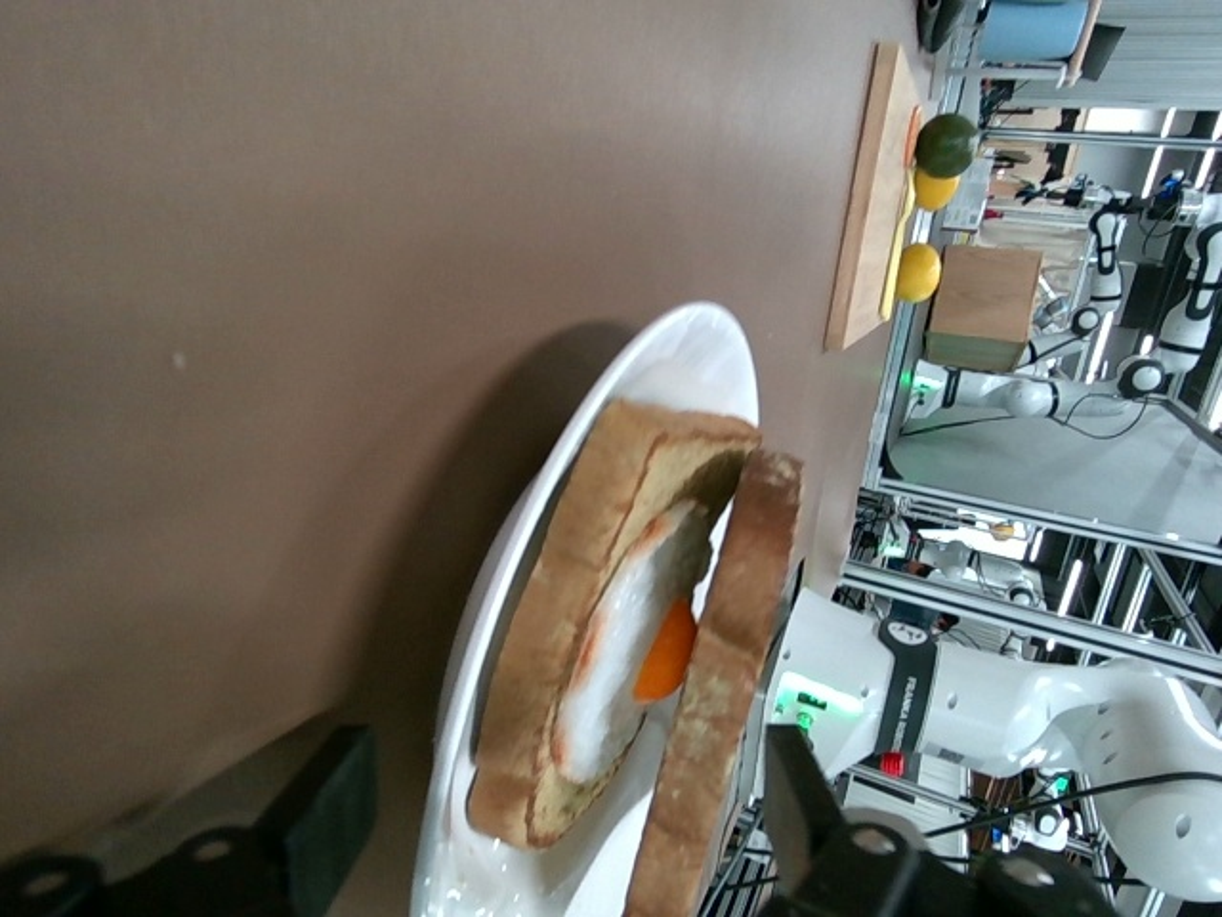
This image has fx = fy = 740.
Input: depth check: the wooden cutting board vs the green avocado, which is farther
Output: Farther: the green avocado
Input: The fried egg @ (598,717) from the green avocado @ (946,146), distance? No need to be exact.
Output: It comes to 79 centimetres.
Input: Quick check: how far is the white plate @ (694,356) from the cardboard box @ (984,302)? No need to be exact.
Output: About 274 centimetres, straight-line.
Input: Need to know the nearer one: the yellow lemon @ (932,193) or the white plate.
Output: The white plate, I think.
